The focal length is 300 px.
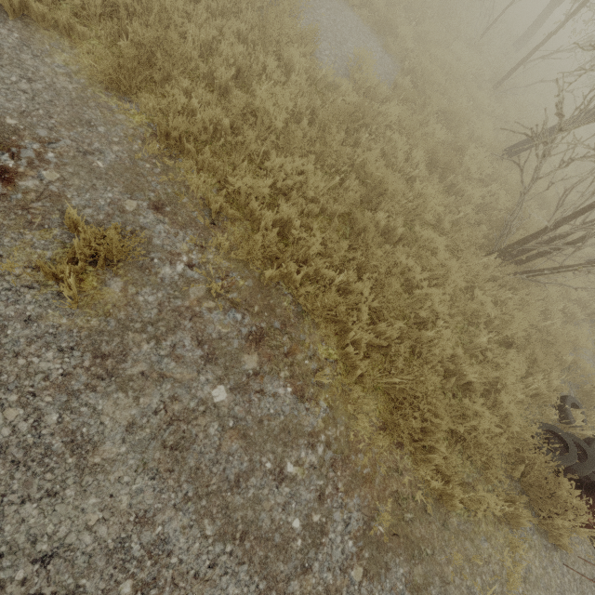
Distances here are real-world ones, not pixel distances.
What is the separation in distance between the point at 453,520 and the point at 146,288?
4408 mm

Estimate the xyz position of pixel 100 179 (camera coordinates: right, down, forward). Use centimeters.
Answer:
(-211, -126, 319)

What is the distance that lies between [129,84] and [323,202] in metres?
2.78

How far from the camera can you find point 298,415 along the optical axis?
3256 millimetres

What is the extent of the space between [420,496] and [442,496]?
1.39ft

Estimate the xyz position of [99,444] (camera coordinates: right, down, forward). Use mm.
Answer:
(-1612, 1197, 2416)

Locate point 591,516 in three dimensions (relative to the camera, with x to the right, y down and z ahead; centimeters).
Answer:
(356, 265, 360)

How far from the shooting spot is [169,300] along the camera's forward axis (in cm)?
306

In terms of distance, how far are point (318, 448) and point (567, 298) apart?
7659mm

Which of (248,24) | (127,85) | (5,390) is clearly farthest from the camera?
(248,24)

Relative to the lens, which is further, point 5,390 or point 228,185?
point 228,185

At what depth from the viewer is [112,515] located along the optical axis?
2303mm

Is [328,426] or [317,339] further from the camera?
[317,339]

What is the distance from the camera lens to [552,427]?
14.6ft

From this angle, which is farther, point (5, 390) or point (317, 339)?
point (317, 339)

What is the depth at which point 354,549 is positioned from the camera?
302 cm

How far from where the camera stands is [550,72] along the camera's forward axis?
1380cm

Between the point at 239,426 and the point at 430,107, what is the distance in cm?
695

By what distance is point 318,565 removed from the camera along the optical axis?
2.82 metres

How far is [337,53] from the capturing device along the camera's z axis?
6.52 m

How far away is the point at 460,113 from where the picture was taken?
272 inches

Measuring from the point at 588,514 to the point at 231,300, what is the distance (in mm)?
5033

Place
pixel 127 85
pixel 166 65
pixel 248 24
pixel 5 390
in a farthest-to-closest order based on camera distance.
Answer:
pixel 248 24 > pixel 166 65 > pixel 127 85 > pixel 5 390
